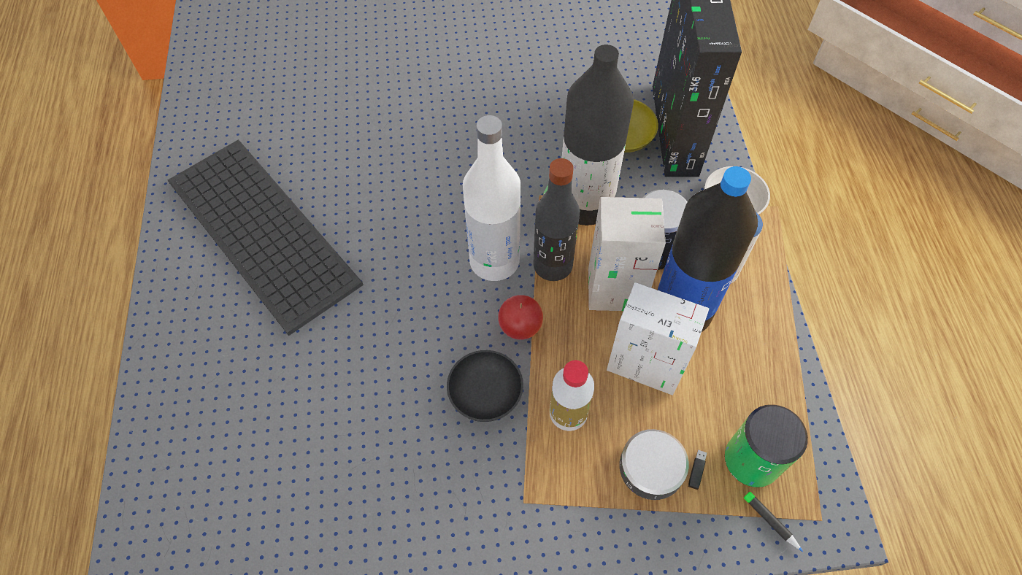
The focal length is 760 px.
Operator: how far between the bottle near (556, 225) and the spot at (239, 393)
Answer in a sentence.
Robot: The spot at (239, 393) lies at a distance from the bottle near (556, 225) of about 495 millimeters.
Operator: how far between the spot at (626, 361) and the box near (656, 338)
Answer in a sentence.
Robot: The box near (656, 338) lies at a distance from the spot at (626, 361) of about 96 millimeters.
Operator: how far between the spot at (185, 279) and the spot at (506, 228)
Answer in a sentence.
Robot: The spot at (506, 228) lies at a distance from the spot at (185, 279) of about 501 millimeters.
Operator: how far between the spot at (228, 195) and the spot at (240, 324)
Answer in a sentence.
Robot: The spot at (240, 324) lies at a distance from the spot at (228, 195) of about 224 millimeters.
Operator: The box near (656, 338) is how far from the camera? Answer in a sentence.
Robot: In camera coordinates, the box near (656, 338) has a depth of 934 millimeters.
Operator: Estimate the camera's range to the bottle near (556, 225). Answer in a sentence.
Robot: The depth of the bottle near (556, 225) is 1015 millimeters.
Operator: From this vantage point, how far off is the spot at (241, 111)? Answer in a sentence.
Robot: From the look of it, the spot at (241, 111) is 1310 millimeters from the camera.
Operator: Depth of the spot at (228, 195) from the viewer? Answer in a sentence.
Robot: The distance from the camera to the spot at (228, 195) is 1200 millimeters.
